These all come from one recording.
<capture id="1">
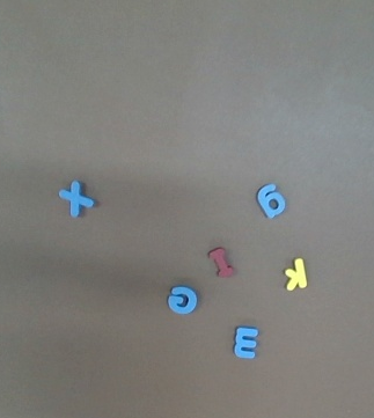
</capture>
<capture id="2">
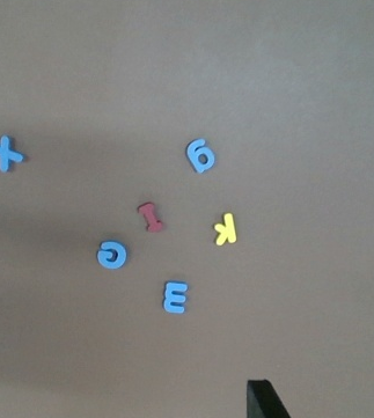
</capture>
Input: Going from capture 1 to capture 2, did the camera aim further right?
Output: yes
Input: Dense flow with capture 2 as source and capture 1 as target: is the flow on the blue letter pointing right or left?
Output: right
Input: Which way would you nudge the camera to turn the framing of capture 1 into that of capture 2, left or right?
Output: right
